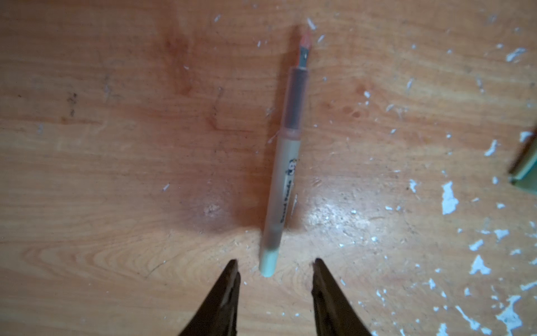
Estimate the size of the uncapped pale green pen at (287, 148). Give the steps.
Real span ~ 12.7 cm
Edge pixels: (265, 276), (307, 35)
Span in the image = sqrt((307 - 265)**2 + (276 - 35)**2) = 245 px
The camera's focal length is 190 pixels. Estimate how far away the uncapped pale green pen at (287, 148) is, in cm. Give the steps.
Distance = focal length * real span / span in the image = 190 * 12.7 / 245 = 9.8 cm
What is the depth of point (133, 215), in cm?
11.3
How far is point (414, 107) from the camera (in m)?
0.099
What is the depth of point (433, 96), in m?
0.098
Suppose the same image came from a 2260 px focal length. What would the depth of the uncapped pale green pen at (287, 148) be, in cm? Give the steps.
Distance = focal length * real span / span in the image = 2260 * 12.7 / 245 = 117.2 cm
